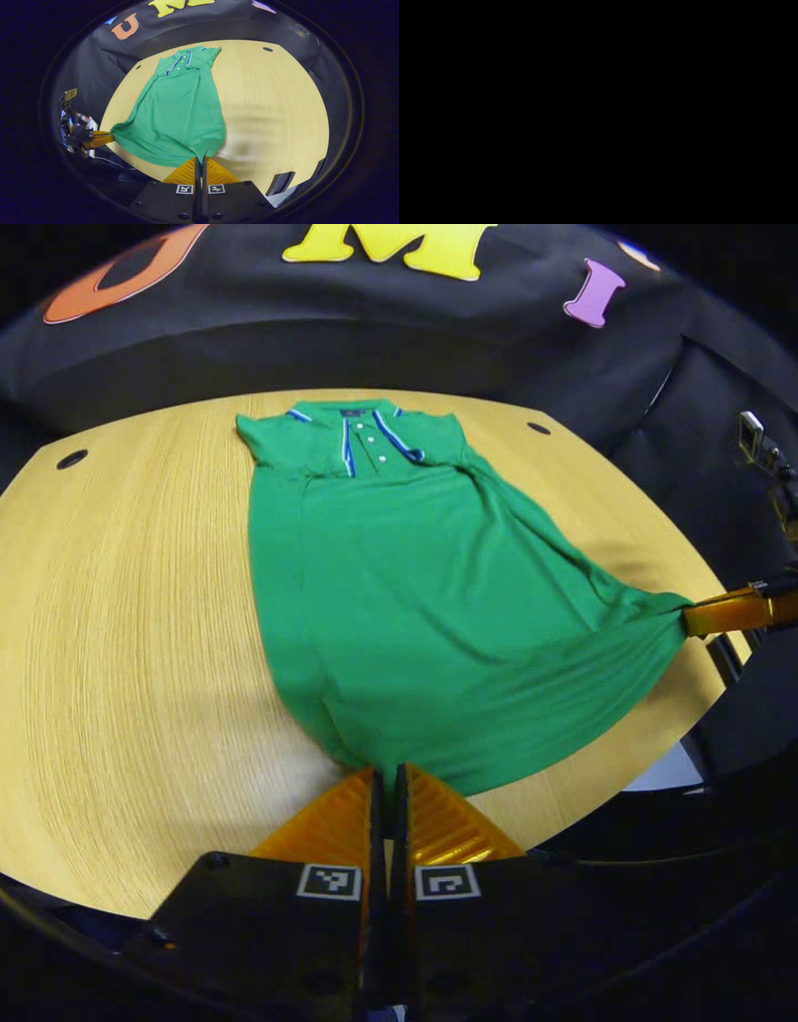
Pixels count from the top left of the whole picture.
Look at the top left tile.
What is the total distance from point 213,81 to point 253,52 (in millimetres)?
281

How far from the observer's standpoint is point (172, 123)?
25.8 cm

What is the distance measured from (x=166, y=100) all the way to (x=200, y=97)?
11.5cm

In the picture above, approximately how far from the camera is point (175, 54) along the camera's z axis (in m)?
0.459

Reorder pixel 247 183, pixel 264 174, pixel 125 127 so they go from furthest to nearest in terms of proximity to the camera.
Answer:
pixel 125 127
pixel 264 174
pixel 247 183

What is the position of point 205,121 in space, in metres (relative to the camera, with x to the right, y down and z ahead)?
(0.014, 0.018, 0.235)

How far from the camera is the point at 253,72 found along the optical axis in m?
0.265

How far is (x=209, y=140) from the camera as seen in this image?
0.204 meters

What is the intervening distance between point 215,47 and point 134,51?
26.89 inches

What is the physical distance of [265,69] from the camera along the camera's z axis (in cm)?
25.5

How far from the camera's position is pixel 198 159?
131 mm

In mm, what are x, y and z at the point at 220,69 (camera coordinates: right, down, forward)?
(70, -177, 308)

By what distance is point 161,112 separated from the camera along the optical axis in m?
0.290

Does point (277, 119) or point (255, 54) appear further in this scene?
point (255, 54)

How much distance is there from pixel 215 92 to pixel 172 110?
5.29 inches

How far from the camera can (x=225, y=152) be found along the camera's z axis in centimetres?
19.2

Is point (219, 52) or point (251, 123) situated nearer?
point (251, 123)

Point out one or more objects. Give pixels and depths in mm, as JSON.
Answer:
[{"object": "round wooden table", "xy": [274, 102], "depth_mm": 204}, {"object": "green polo shirt", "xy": [181, 115], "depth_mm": 263}]
